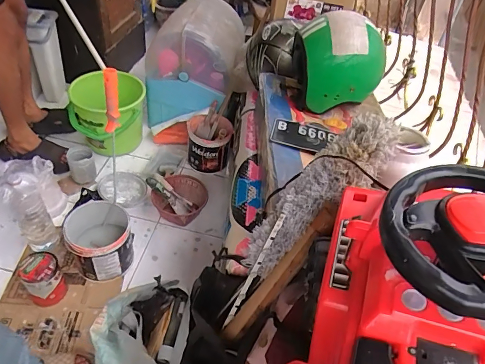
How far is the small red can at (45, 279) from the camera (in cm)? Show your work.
Edges: (29, 253), (56, 304)
Physical size ≈ 16.1 cm
Size in the image = √((56 − 29)² + (304 − 253)²) = 58 px
Focal length ≈ 370 px
Depth = focal length × physical size ÷ size in the image = 370 × 16.1 ÷ 58 = 102.7 cm
